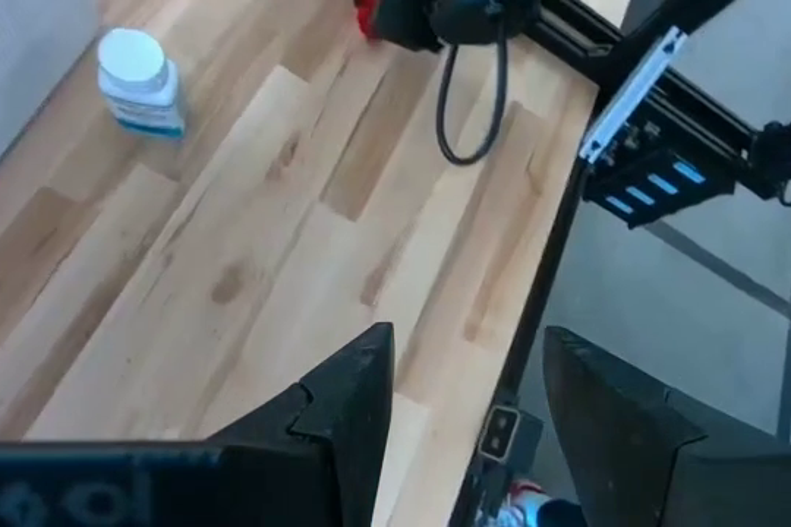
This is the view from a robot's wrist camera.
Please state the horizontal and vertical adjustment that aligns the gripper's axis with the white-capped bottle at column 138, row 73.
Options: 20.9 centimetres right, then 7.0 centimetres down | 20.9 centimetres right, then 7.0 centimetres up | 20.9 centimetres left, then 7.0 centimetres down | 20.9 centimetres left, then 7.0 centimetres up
20.9 centimetres left, then 7.0 centimetres up
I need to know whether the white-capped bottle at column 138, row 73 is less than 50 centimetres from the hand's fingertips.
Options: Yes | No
Yes
